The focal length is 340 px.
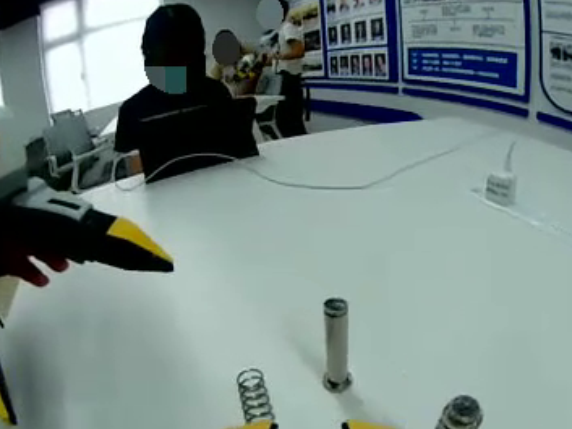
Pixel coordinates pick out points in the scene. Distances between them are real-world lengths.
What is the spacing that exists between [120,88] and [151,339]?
452.0cm

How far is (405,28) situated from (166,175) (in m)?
2.664

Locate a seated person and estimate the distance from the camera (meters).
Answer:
[174,88], 0.858 meters

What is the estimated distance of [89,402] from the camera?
0.550ft

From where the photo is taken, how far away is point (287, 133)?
2.427m

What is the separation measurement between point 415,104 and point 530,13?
52.70 inches

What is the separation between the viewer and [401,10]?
2407 mm

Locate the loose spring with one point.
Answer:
(255,394)

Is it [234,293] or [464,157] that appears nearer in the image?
[234,293]

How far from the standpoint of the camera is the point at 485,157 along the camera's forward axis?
1.911 feet

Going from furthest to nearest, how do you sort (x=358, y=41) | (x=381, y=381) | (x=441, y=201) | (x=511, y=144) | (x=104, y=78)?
(x=104, y=78) → (x=358, y=41) → (x=511, y=144) → (x=441, y=201) → (x=381, y=381)

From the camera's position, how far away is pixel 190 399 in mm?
172

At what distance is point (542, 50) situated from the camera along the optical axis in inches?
58.01

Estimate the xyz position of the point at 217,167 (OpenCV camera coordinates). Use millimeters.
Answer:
(-126, -88, 620)

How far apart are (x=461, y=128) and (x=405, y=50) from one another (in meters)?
2.098

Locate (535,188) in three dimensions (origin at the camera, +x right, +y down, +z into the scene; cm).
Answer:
(38.6, -5.5, 43.0)

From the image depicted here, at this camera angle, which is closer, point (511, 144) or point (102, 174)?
point (511, 144)

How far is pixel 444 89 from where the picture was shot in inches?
91.64

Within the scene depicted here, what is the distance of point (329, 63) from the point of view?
3.590 metres
